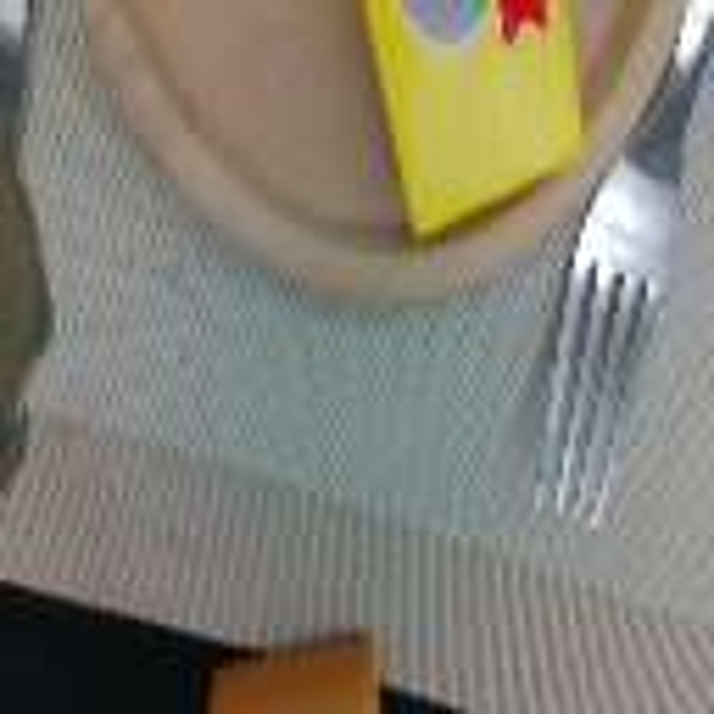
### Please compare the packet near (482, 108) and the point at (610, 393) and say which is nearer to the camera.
packet near (482, 108)

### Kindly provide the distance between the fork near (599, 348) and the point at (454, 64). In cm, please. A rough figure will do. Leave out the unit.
7

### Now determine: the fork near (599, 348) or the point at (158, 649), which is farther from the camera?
point at (158, 649)

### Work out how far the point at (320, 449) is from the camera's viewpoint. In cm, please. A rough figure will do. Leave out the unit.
18

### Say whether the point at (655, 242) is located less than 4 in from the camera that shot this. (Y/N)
N

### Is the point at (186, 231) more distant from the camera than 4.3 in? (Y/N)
Y

